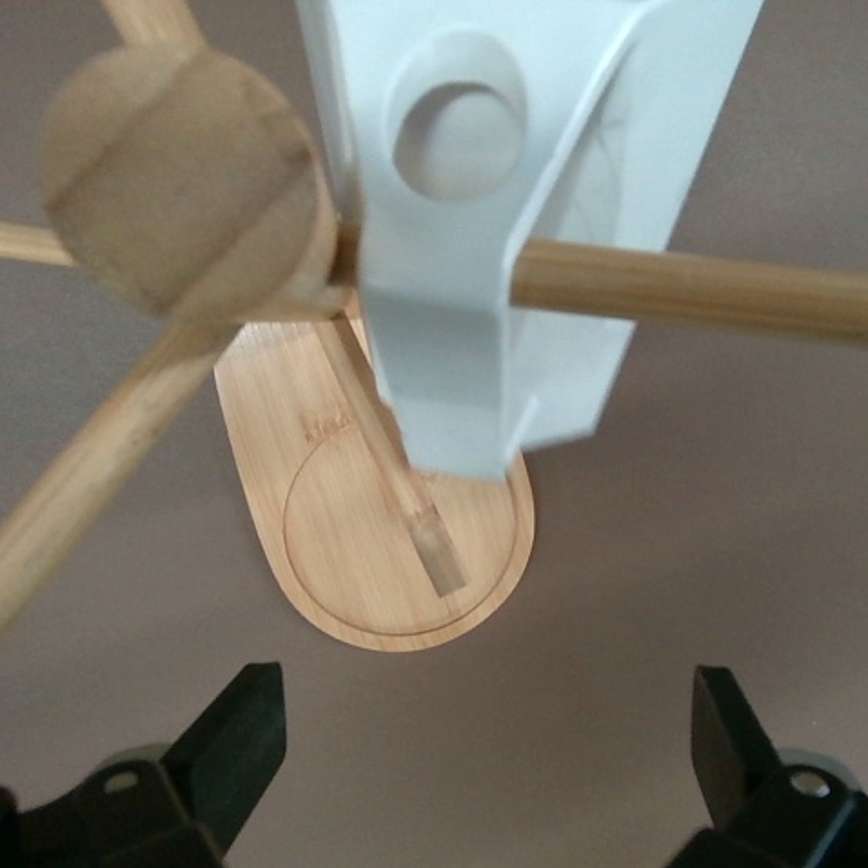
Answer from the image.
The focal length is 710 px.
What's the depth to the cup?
roughly 91 mm
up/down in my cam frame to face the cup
up
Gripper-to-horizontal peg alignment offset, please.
right: 35 mm / up: 87 mm
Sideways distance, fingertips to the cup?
right: 5 mm
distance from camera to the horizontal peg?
roughly 88 mm
